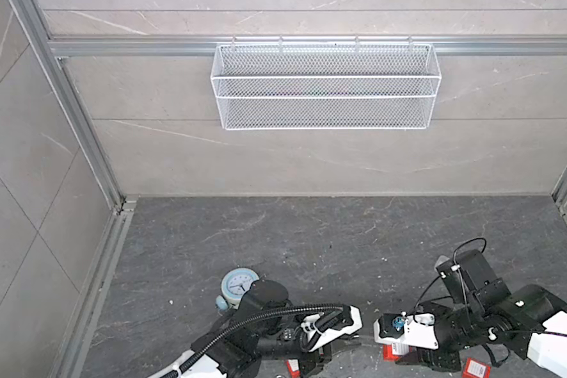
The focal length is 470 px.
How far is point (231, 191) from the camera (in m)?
1.266
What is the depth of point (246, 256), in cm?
111.6
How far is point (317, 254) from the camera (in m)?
1.115
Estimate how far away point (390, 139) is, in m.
1.140
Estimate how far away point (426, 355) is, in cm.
70.3
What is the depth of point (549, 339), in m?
0.523
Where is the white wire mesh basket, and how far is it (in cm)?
(378, 85), 91.8 cm
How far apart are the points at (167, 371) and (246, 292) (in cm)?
14.3
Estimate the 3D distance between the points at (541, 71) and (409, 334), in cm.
69.8
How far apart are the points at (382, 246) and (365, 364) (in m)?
0.310
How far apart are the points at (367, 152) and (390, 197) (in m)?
0.146
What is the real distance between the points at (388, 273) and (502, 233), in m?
0.319
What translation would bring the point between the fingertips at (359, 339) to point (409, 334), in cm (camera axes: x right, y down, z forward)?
6.0, -3.2, -11.0
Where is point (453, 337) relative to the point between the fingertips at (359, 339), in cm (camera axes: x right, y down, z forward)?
12.5, -2.6, -10.4
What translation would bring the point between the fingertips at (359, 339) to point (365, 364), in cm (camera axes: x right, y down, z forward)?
2.5, 8.6, 16.5
